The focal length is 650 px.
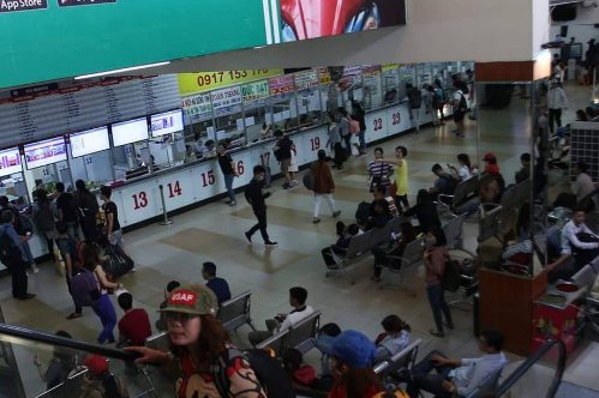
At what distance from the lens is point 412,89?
2093 centimetres

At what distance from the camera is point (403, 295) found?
30.8 ft

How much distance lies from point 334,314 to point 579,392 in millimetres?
3364

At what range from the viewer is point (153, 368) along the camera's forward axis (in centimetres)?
688

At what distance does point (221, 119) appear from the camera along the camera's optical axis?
1607 cm

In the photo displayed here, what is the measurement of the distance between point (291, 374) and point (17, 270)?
6113 millimetres

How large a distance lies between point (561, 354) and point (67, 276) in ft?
26.5

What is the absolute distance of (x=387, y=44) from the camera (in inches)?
319

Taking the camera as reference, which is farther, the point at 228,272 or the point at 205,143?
the point at 205,143

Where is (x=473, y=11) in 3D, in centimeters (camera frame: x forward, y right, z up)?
(713, 186, 201)

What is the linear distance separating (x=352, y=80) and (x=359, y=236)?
10516 mm

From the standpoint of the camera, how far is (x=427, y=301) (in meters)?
9.13

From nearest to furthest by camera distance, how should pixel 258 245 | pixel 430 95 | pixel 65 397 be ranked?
pixel 65 397
pixel 258 245
pixel 430 95

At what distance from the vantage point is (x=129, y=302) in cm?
738

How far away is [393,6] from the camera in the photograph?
773cm

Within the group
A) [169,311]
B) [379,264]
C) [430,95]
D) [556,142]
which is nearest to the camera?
[169,311]

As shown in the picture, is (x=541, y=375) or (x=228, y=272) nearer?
(x=541, y=375)

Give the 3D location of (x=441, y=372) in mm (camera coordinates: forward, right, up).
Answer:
(6318, 1364, -1684)

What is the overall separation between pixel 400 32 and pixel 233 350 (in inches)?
231

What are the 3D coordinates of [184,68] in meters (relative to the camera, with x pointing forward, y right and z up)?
(9.53, -1.69, 1.89)

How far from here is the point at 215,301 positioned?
108 inches

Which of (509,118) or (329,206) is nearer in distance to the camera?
(509,118)

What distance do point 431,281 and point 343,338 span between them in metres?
4.78
